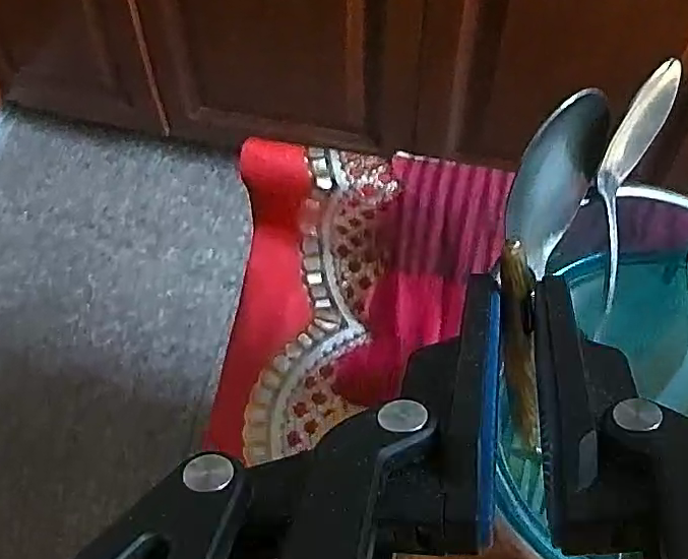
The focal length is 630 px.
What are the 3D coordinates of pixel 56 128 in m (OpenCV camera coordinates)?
(-0.565, -0.250, 1.093)

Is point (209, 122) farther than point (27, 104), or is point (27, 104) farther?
point (27, 104)

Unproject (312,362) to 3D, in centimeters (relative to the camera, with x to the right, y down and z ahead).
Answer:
(-1.6, 4.0, 30.6)

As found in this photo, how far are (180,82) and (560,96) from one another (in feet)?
1.755

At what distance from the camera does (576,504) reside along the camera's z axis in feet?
0.234

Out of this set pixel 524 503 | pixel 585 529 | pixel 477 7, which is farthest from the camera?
pixel 477 7

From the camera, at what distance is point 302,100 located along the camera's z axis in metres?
0.830

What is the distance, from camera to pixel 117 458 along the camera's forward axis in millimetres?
800

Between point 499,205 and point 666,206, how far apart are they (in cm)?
11.6

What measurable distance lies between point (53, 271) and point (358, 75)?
584 millimetres

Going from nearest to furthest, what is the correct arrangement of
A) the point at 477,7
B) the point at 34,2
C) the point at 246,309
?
1. the point at 246,309
2. the point at 477,7
3. the point at 34,2

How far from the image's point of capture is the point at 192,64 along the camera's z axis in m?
0.828

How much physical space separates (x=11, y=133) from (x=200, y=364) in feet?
2.070

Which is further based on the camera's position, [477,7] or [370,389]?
[477,7]

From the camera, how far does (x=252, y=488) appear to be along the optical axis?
80 millimetres

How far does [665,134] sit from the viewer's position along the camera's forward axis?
0.706 m

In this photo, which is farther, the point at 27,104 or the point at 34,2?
the point at 27,104

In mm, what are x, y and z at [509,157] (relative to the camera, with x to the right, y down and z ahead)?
(224, -165, 817)

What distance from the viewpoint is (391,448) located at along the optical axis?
0.081 m

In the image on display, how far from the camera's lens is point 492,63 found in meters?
0.689

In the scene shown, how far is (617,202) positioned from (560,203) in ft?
0.112

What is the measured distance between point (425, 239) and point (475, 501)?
0.227 m

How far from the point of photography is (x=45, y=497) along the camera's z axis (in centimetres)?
76.9
